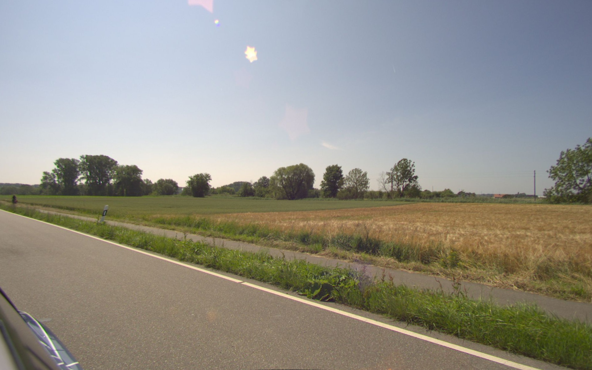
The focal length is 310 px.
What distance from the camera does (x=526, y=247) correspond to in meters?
7.74

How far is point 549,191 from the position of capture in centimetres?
6948

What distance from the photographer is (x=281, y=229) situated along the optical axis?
12315 millimetres

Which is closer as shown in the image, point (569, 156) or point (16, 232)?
point (16, 232)

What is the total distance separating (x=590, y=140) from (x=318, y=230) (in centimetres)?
8147

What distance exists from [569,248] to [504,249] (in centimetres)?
191

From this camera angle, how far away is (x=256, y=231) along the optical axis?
13003mm

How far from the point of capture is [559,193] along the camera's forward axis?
220 feet

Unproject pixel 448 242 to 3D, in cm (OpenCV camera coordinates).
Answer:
(433, 157, 846)

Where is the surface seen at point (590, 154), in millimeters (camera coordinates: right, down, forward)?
(59044, -5568, 60716)

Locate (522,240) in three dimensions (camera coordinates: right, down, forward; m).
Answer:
(7.06, 1.69, 9.40)

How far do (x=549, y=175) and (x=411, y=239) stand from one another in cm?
7911

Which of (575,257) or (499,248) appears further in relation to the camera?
(499,248)

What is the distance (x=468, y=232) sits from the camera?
11.5 metres

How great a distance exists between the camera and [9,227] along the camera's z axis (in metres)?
13.7

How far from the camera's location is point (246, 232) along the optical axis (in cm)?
1309

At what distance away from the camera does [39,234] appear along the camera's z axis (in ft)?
37.1

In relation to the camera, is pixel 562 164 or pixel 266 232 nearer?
pixel 266 232

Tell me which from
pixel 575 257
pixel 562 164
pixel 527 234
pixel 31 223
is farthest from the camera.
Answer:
pixel 562 164

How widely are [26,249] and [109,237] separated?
2613 millimetres

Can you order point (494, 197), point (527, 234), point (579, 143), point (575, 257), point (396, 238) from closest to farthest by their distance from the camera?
point (575, 257) < point (396, 238) < point (527, 234) < point (579, 143) < point (494, 197)

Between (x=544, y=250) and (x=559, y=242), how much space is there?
7.10 feet

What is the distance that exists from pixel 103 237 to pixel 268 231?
5.88m
